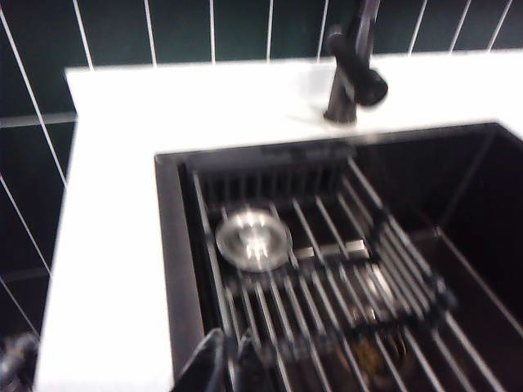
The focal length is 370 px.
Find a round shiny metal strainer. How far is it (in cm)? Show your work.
Pixel: (253, 238)
Edge pixels: (217, 230), (290, 250)
Size in pixels = √((290 - 217)² + (250 - 230)²) = 76 px
Physical size ≈ 8.7 cm
Depth = focal length · physical size / size in pixels = 370 · 8.7 / 76 = 42.4 cm
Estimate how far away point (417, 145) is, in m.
0.514
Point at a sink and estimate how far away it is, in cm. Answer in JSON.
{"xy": [168, 245], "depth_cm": 32.9}
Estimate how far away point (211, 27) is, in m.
0.479
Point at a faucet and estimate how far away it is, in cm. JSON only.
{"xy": [352, 69], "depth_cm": 41.4}
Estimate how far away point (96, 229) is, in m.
0.339
